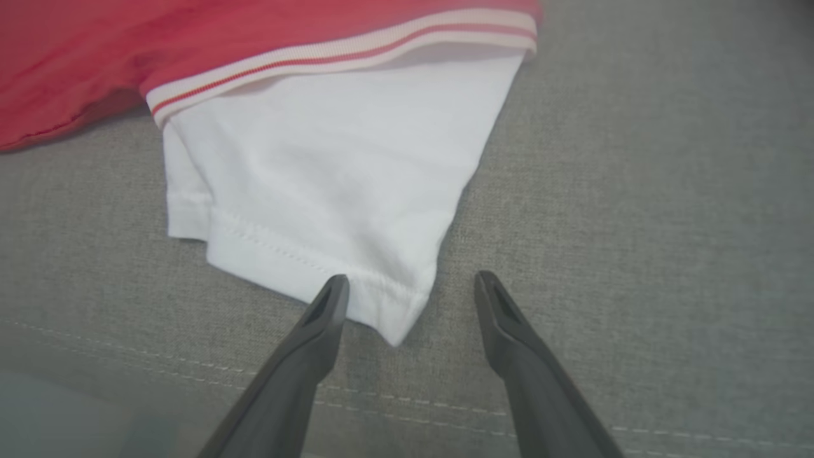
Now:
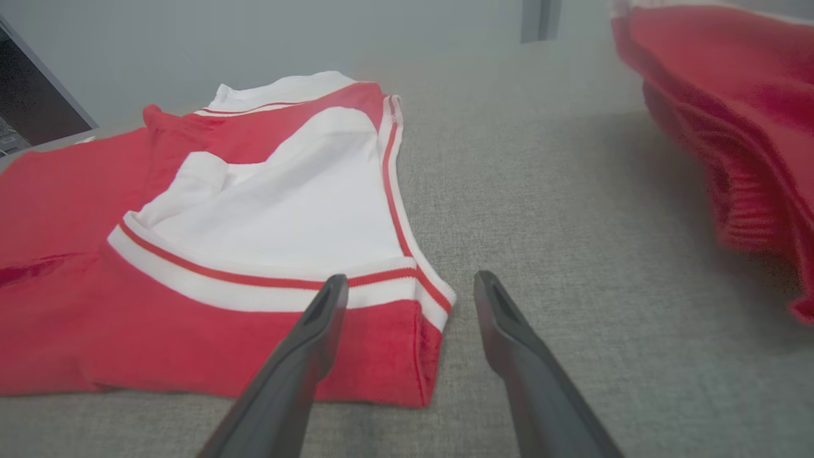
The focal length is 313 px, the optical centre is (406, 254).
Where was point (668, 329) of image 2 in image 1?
[737, 44]
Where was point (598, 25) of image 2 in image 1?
out of view
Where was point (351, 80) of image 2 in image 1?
out of view
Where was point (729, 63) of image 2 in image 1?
out of view
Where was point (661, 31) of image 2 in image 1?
out of view
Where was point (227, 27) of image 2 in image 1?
out of view
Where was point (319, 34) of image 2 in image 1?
out of view
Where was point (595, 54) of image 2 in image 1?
out of view
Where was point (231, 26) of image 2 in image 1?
out of view
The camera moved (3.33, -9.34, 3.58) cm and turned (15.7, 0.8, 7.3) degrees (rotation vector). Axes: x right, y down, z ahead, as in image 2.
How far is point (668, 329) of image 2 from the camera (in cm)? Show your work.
Same point in image 1: (737, 44)
Lens distortion: too large to triangulate
Estimated depth ≈ 10.7 cm
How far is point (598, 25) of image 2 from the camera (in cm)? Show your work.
Same point in image 1: out of view, so can't triangulate
Estimated depth ≈ 53.1 cm
